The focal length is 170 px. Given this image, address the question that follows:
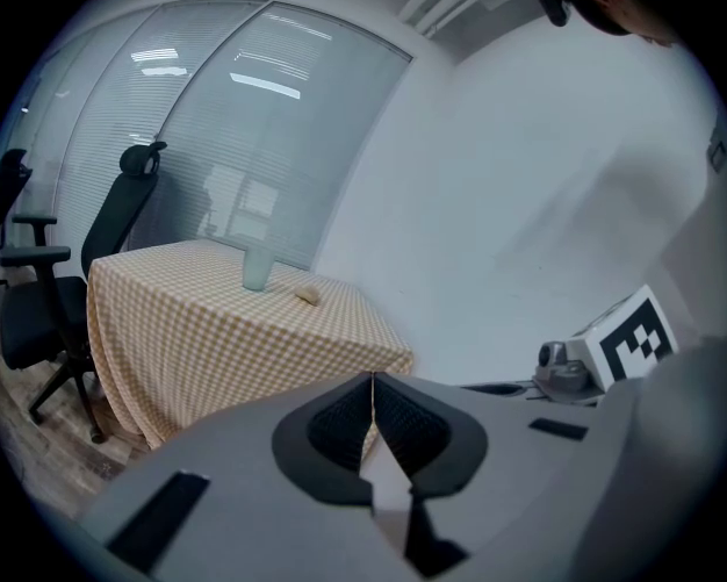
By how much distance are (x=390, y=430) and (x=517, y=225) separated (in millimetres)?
423

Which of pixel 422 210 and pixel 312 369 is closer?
pixel 312 369

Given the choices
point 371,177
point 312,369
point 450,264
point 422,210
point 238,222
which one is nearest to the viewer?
point 312,369

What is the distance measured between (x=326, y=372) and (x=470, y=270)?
0.414 m

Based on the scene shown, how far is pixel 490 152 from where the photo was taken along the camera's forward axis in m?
0.319

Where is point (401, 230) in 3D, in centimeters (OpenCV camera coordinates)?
(14.9, -24.0, 66.5)

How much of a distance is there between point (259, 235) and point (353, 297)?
0.555 metres

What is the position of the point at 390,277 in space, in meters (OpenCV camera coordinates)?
(0.110, -0.056, 0.696)

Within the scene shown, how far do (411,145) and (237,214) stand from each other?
0.866 meters

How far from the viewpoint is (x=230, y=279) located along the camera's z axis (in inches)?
15.19

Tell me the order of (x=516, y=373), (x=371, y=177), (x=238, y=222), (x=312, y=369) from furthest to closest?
(x=371, y=177), (x=238, y=222), (x=312, y=369), (x=516, y=373)

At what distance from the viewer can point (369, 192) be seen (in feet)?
2.766

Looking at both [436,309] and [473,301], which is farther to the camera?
[436,309]

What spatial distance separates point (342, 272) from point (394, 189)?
0.491 m

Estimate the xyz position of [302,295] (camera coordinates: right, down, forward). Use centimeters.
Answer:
(-16.6, 1.3, 46.4)

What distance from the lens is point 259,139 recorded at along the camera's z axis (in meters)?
0.607

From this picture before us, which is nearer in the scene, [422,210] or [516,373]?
[516,373]

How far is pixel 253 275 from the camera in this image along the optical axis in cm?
38.3

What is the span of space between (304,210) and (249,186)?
29.9cm

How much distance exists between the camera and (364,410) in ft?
0.301

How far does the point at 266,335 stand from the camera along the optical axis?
30.3 centimetres

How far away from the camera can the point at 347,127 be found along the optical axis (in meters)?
0.705

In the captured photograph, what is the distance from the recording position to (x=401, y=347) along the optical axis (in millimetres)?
431
